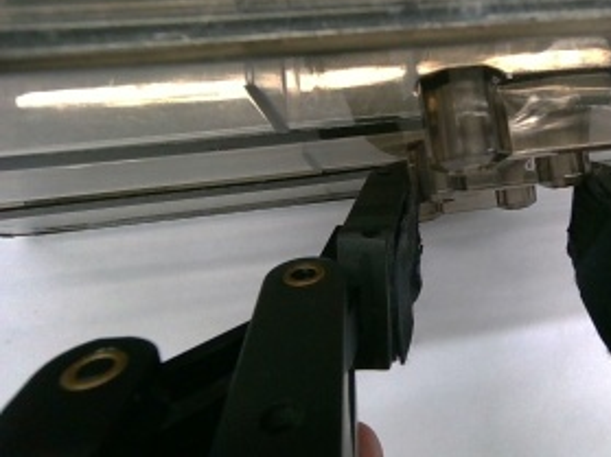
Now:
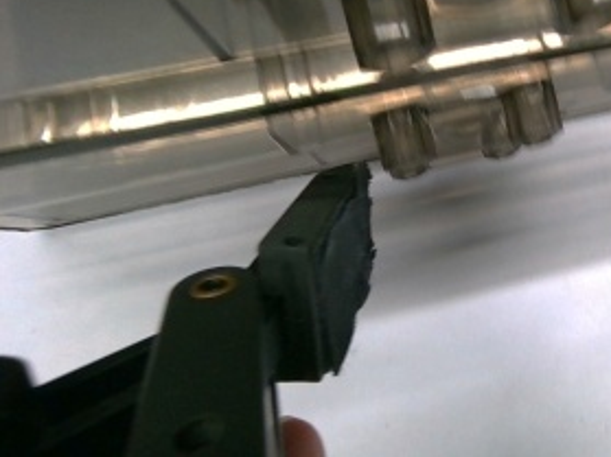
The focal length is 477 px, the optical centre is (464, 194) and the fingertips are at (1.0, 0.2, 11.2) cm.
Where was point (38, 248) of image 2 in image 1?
[19, 254]
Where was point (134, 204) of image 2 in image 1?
[134, 217]
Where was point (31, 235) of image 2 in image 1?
[14, 240]
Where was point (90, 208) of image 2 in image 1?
[86, 218]
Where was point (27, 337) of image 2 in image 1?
[3, 348]
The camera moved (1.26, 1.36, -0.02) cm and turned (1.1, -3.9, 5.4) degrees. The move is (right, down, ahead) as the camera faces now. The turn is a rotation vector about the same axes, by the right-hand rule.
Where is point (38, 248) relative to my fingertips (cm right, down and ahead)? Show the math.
Match in image 1: (19, 254)
Lens distortion: small
Corrected for the turn = (19, 254) rotated by (-1.1, 3.9, -5.4) degrees = (82, 298)
Parallax in y = 298 - 248 = 50 px
Pixels from centre = 298 - 194 = 104 px
Depth = (focal length * move down - pixels from centre * move ahead) / parallax = (477 * 1.36 - 104 * (-0.02)) / 50 = (648.72 - (-2.08)) / 50 = 650.8 / 50 = 13.0 cm
Right of the camera = (x - centre x) * depth / focal length = (38 - 464) * 13.0 / 477 = -11.6 cm
Down from the camera = (y - centre y) * depth / focal length = (248 - 194) * 13.0 / 477 = 1.5 cm
From the fingertips = (right, down, depth) - fingertips = (-11.6, 1.5, 13.0) - (1.0, 0.2, 11.2) = (-12.6, 1.3, 1.8) cm
Between the fingers? no
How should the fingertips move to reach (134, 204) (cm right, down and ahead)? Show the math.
Match in image 1: (134, 217)
Lens distortion: small
Corrected for the turn = (134, 217) rotated by (-1.1, 3.9, -5.4) degrees = (183, 253)
Parallax in x = 183 - 134 = 49 px
Pixels from centre = 183 - 464 = -281 px
Depth = (focal length * move right - pixels from centre * move ahead) / parallax = (477 * 1.26 - (-281) * (-0.02)) / 49 = (601.02 - 5.62) / 49 = 595.4 / 49 = 12.2 cm
Right of the camera = (x - centre x) * depth / focal length = (134 - 464) * 12.2 / 477 = -8.4 cm
Down from the camera = (y - centre y) * depth / focal length = (204 - 194) * 12.2 / 477 = 0.3 cm
From the fingertips = (right, down, depth) - fingertips = (-8.4, 0.3, 12.2) - (1.0, 0.2, 11.2) = (-9.4, 0.1, 1.0) cm
Between the fingers? no
